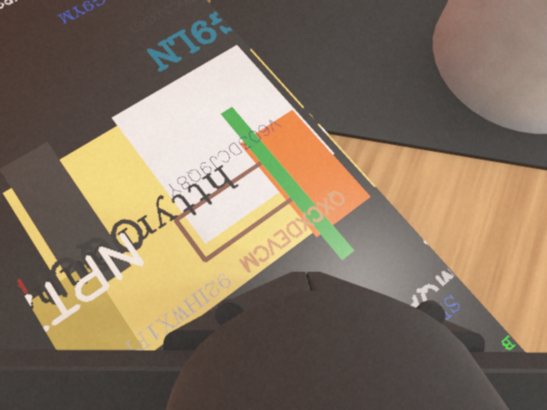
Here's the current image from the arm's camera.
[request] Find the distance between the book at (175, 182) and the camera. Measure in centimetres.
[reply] 15.0 centimetres
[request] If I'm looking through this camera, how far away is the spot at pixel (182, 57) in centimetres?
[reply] 16.7 centimetres
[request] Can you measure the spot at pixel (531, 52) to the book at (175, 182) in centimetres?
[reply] 12.5 centimetres
